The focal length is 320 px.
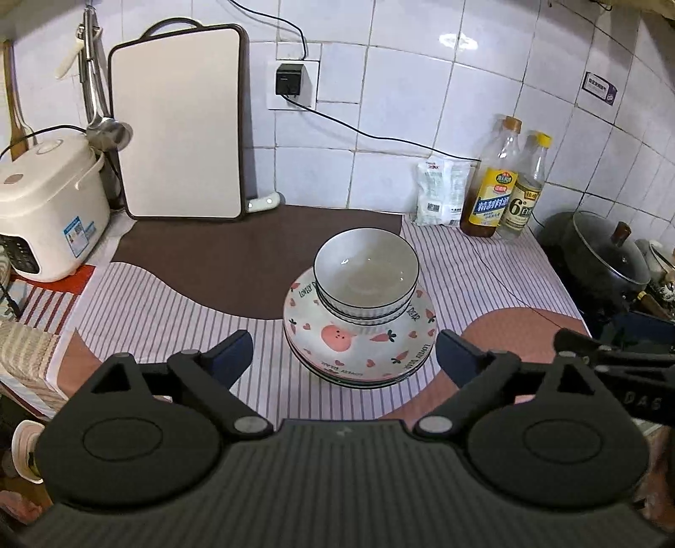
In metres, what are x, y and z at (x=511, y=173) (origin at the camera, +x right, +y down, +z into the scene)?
(0.324, -0.167, 0.519)

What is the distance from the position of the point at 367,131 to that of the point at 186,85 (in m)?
0.328

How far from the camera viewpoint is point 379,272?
0.356m

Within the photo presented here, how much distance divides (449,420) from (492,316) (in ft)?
1.495

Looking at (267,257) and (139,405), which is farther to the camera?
(267,257)

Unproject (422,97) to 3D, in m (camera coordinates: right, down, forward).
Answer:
(0.145, -0.288, 0.491)

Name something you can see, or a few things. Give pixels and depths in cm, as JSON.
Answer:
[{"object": "white bowls", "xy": [367, 270], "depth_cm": 35.9}, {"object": "bench", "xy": [169, 303], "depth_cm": 41.4}]

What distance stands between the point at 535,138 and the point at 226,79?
57.9cm

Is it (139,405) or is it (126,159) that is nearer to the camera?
(139,405)

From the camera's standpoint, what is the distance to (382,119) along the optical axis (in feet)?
1.707

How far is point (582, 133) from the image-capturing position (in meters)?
0.507

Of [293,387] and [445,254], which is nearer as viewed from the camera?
[293,387]

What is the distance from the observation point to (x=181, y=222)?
556 millimetres

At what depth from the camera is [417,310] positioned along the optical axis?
0.421 metres

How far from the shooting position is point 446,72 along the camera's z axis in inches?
17.93

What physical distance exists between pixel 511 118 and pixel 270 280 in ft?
1.644

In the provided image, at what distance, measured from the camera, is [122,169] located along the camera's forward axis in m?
0.490

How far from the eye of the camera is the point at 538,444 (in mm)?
47
